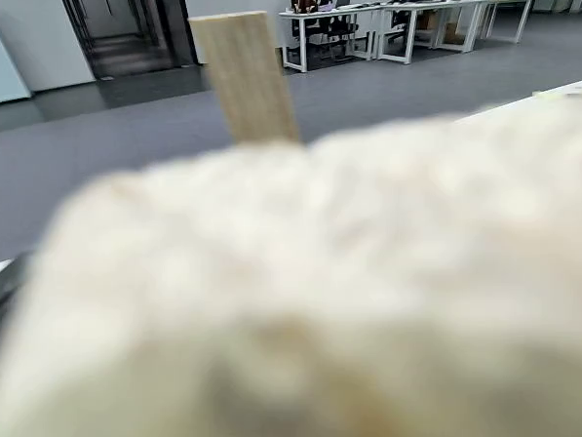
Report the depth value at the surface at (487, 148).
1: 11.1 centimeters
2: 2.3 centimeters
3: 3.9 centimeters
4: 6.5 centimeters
4
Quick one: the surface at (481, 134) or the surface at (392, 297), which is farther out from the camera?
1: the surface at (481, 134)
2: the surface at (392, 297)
1
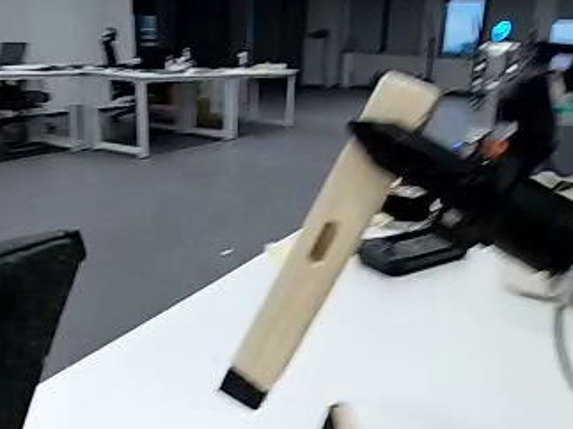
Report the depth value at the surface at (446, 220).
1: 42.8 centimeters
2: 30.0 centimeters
2
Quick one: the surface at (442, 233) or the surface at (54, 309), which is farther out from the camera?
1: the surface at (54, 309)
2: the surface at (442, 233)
2
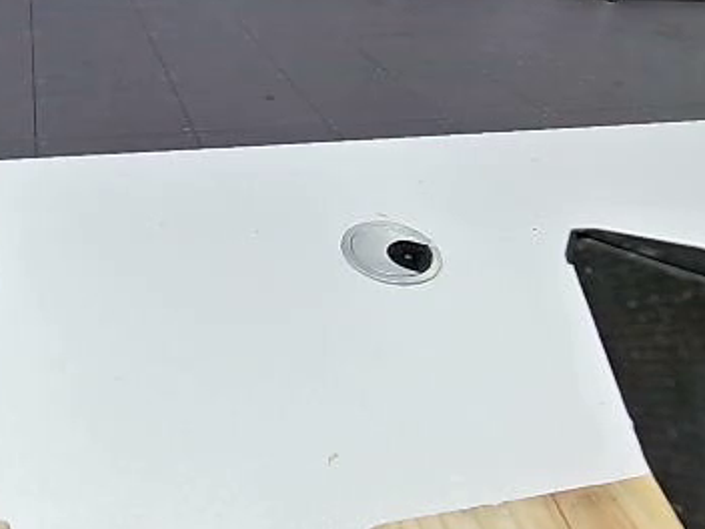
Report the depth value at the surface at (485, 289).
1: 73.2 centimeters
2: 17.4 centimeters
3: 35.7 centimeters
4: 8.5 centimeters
3
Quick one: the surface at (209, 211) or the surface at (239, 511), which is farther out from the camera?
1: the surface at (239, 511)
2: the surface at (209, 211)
2
